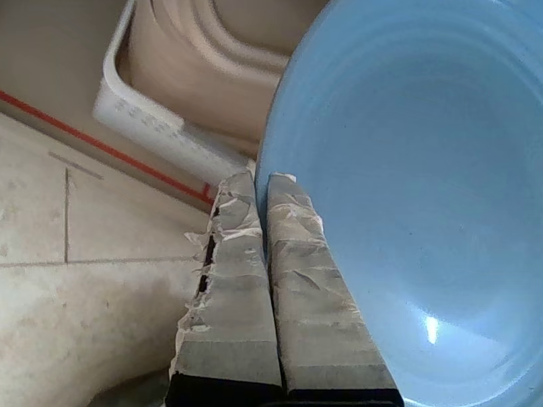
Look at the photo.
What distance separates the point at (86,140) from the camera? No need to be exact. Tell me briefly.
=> Roughly 21 inches.
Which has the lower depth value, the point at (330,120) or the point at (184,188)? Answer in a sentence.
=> That would be the point at (330,120).
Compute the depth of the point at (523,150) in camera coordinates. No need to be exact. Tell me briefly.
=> 8 inches, roughly.
